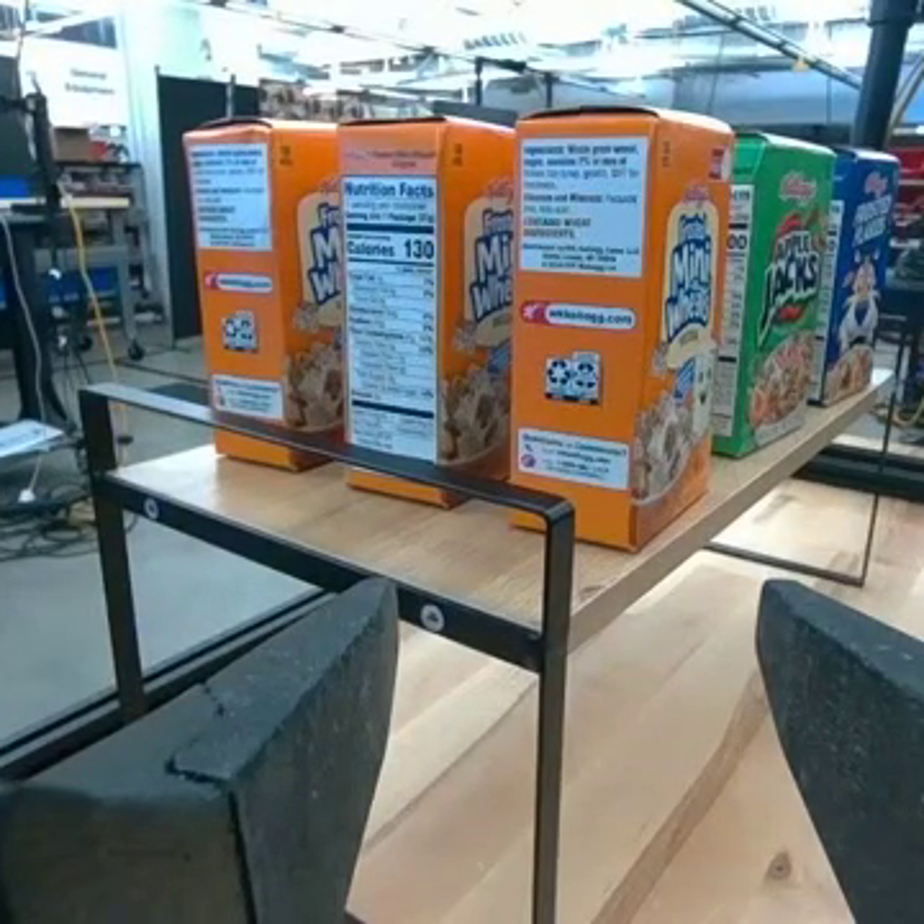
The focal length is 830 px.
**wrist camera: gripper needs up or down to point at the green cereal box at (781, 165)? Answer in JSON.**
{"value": "up"}

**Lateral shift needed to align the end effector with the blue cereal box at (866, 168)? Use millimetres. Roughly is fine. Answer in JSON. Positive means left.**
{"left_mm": -162}

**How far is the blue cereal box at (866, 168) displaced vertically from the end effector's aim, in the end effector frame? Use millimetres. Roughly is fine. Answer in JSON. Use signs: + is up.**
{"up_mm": 56}

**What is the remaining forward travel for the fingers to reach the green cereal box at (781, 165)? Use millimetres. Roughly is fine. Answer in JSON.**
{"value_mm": 237}

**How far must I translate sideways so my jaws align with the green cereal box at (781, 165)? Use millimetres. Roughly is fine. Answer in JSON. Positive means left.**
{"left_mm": -93}

